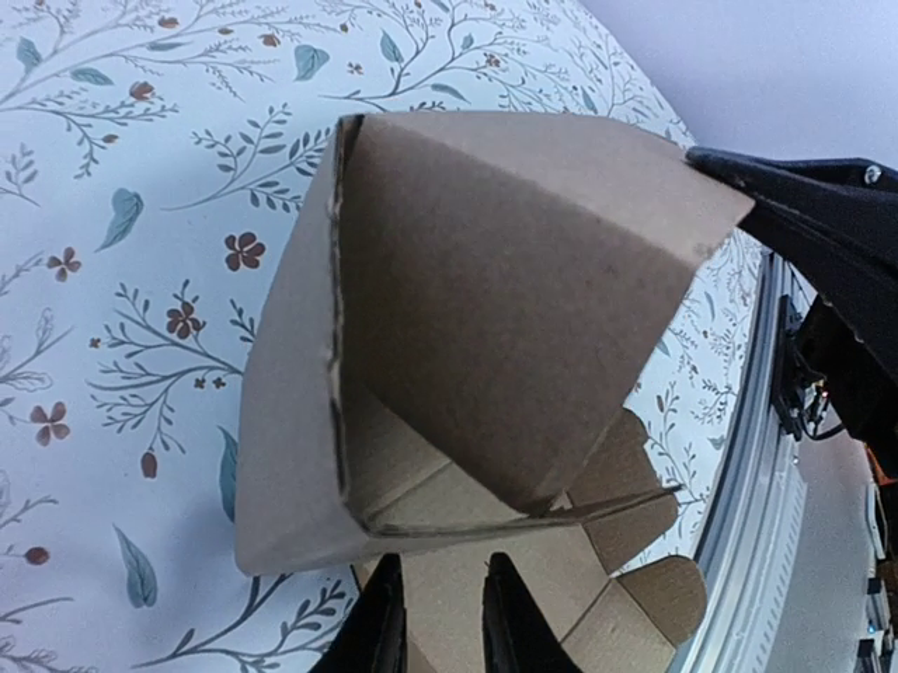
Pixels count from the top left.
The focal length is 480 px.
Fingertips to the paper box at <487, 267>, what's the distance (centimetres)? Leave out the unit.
6.8

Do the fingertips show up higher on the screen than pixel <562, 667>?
yes

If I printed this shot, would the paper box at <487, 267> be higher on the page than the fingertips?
yes

